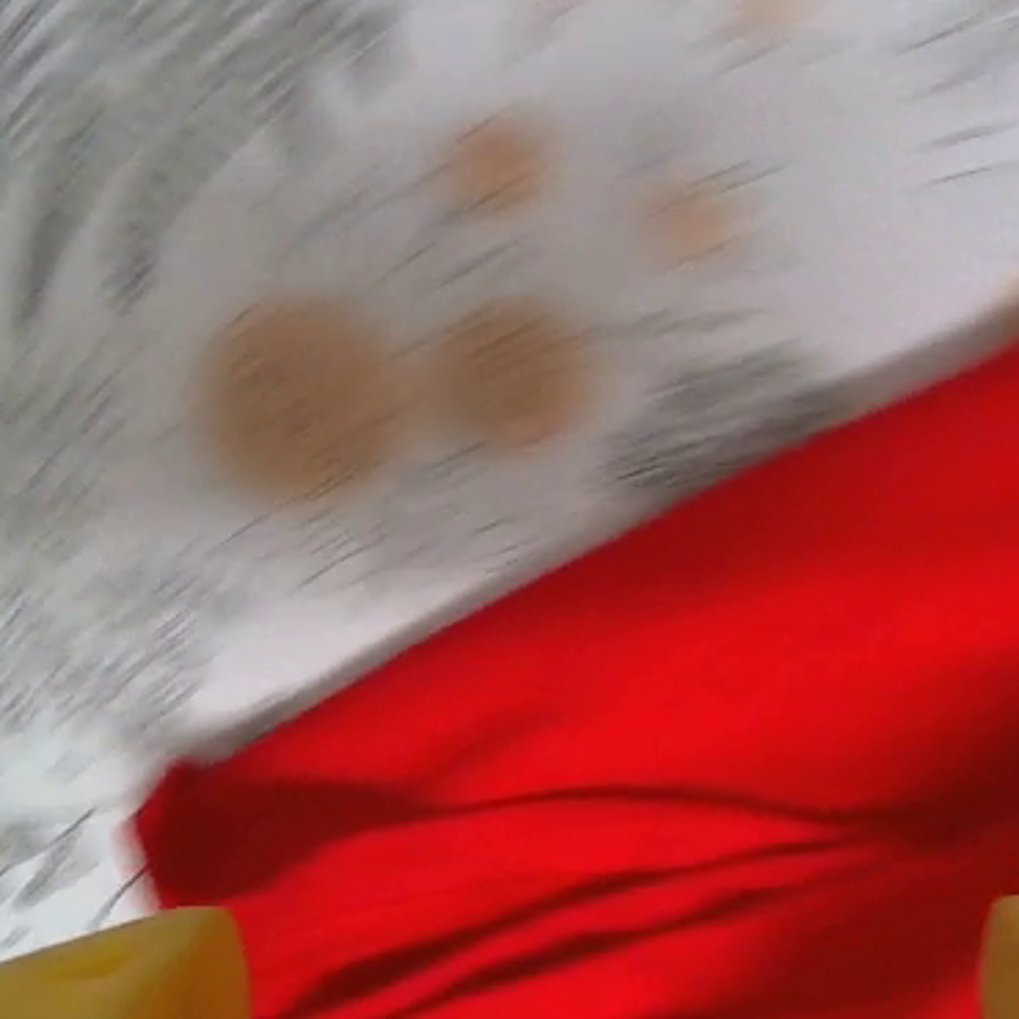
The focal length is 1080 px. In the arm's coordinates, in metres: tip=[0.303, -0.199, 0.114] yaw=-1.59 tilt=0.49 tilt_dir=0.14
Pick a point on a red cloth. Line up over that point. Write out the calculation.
Red cloth: at (612, 893)
Spot straight below the gripper: (654, 771)
Gap right in the image ≈ -0.008 m
Gap up in the image ≈ -0.022 m
Image right, in the arm's axes = (cos(yaw), sin(yaw)) = (cos(-1.59), sin(-1.59)) = (-0.019, -1.000)
Image up, in the arm's axes = (-sin(yaw), cos(yaw)) = (1.000, -0.019)
Move = gap right * image right + gap up * image up = -0.008 * (-0.019, -1.000) + (-0.022) * (1.000, -0.019) = (-0.022, 0.008) m
Target = tip + move = (0.303, -0.199) + (-0.022, 0.008) = (0.281, -0.191) m
Distance to move = sqrt((-0.022)^2 + 0.008^2) = 0.023 m
Lined up before the move (within 0.02 m)? 0.023 >= 0.02, so no
